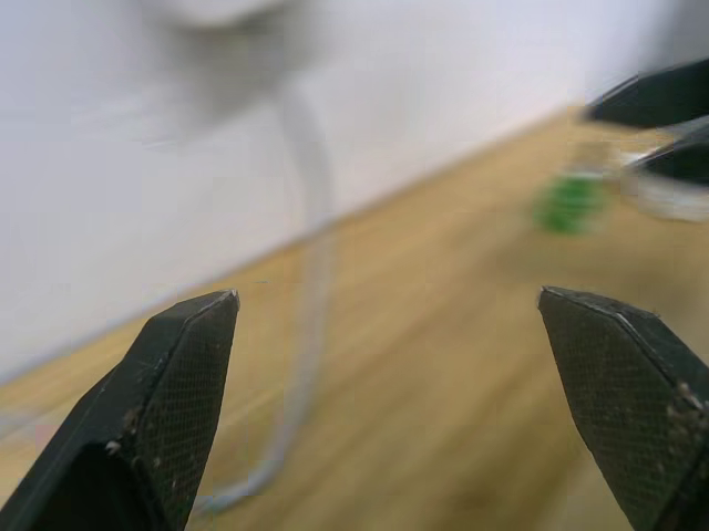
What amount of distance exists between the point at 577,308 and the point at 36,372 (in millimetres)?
337

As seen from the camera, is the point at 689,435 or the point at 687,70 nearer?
the point at 689,435

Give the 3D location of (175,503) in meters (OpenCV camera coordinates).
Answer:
(-0.027, 0.037, 0.067)

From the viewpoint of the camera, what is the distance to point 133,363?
67mm

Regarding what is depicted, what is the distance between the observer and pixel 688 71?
193 millimetres

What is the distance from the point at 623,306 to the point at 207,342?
0.253ft

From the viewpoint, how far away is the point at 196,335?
2.99 inches

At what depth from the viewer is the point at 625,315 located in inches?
2.95

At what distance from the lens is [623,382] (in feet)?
0.234

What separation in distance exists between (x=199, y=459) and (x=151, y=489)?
16 mm

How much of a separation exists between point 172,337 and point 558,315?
7.8 cm

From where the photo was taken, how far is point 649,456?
0.065 metres

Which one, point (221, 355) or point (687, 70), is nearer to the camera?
point (221, 355)

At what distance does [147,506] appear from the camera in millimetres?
61

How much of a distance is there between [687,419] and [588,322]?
2.5cm

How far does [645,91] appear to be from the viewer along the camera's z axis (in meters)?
0.203

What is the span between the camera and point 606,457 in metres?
0.076

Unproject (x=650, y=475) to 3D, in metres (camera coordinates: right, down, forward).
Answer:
(0.046, 0.032, 0.065)

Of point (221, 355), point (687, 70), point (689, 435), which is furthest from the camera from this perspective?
point (687, 70)

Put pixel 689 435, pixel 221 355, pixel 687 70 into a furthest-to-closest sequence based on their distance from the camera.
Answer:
pixel 687 70, pixel 221 355, pixel 689 435

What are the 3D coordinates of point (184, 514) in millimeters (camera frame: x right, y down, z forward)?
(-27, 41, 70)
